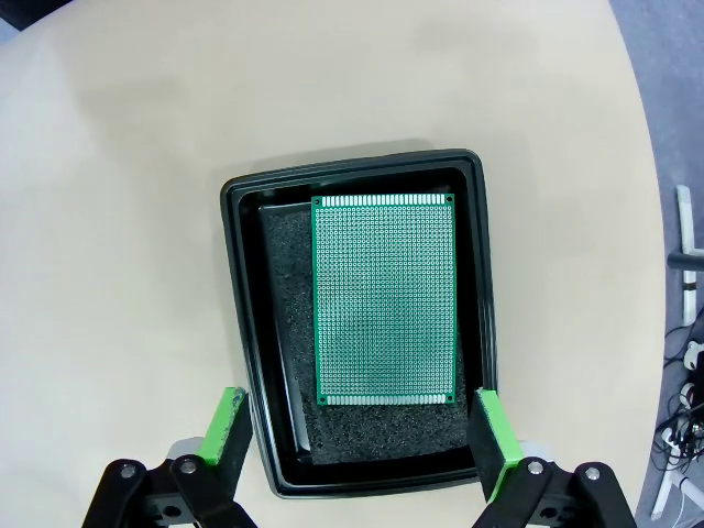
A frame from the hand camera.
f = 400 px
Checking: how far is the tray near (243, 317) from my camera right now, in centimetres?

21.0 centimetres

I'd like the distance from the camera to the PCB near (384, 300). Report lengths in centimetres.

22.1 centimetres

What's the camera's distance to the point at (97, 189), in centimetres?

24.0 centimetres

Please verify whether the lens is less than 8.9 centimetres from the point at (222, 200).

no

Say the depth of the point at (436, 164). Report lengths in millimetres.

202 millimetres

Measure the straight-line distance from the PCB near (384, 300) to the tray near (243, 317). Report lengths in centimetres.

7.8 centimetres

